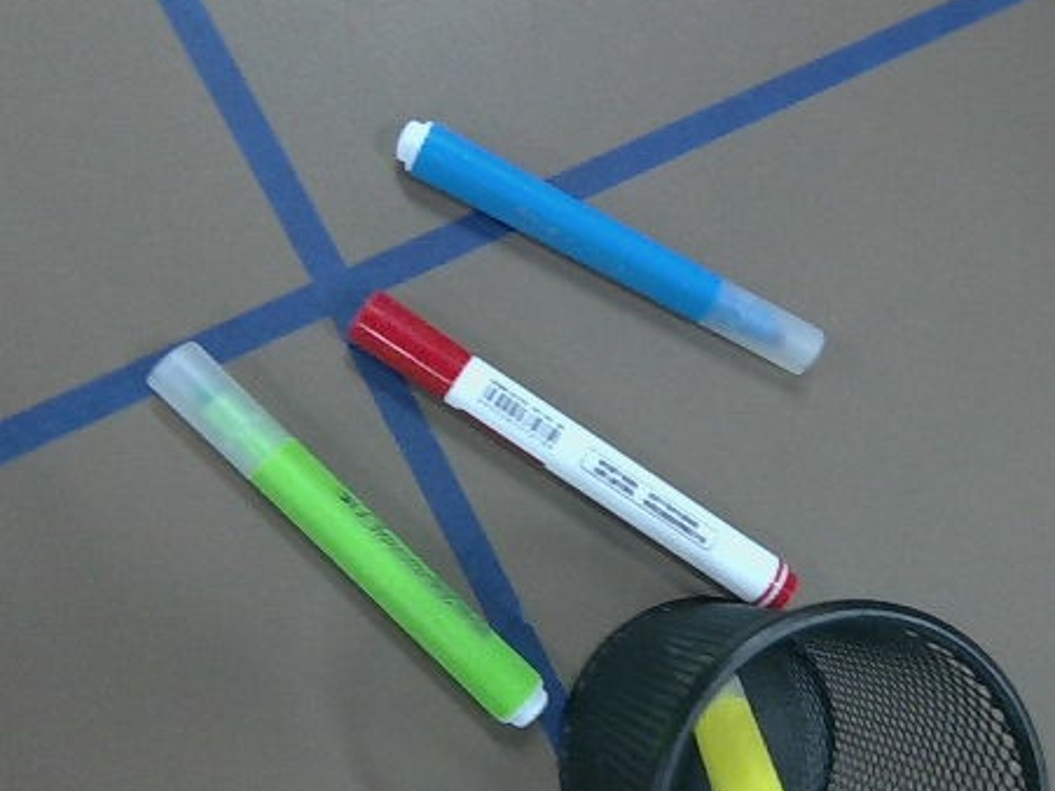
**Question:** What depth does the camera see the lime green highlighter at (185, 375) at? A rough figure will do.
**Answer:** I'd estimate 27 centimeters.

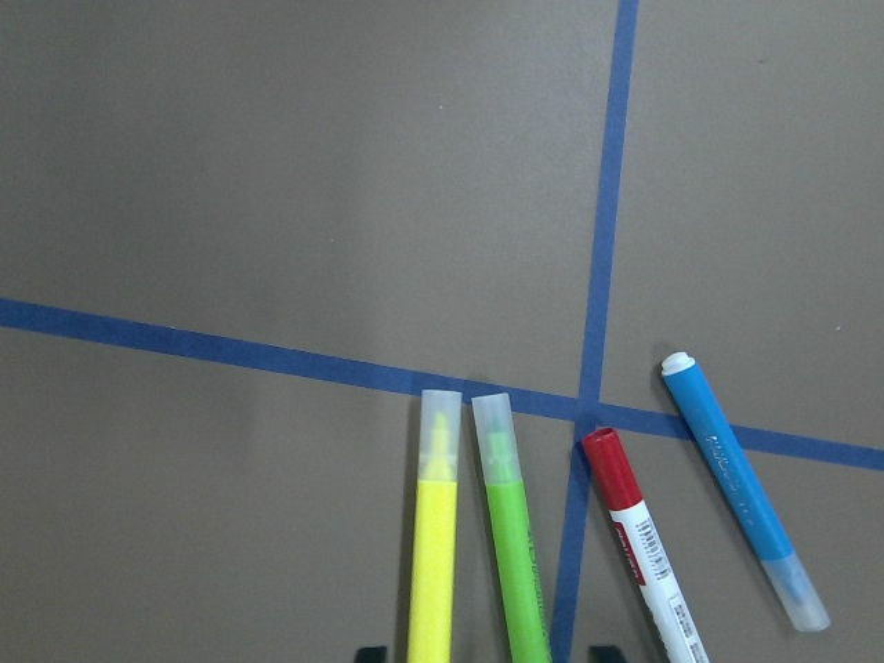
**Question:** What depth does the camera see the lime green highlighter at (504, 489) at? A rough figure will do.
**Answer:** I'd estimate 25 centimeters.

